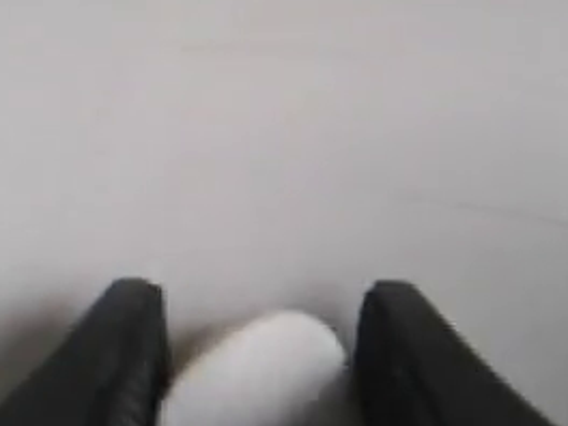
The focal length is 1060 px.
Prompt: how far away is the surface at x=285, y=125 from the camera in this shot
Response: Close to 14.1cm.

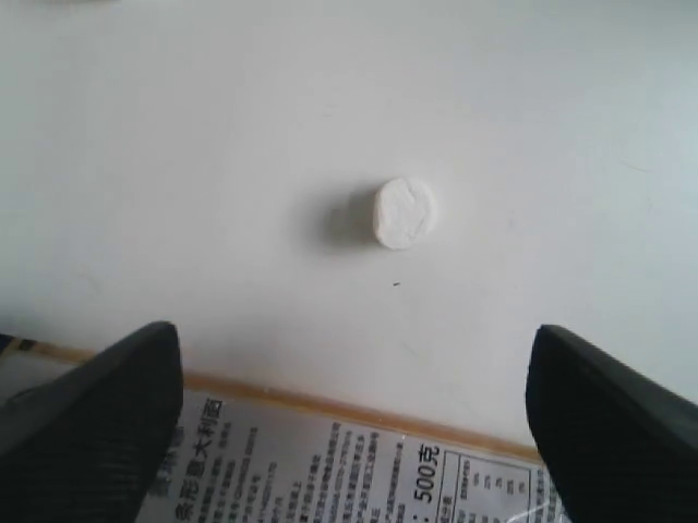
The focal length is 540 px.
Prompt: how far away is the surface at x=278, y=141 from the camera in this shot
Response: Close to 18.6cm.

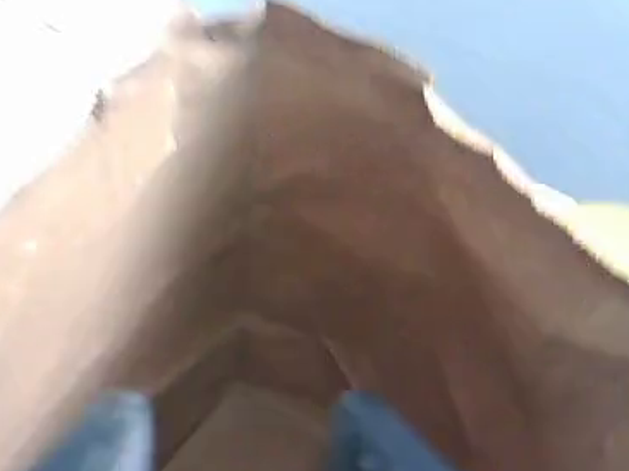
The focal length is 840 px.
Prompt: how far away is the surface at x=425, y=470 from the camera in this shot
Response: Close to 9.4cm.

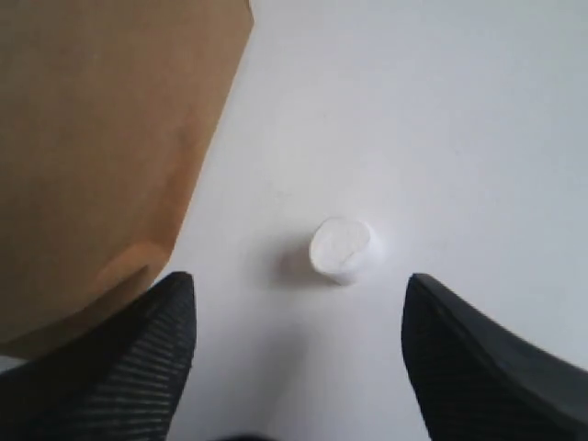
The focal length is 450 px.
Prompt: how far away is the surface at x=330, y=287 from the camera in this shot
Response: Close to 17.0cm.

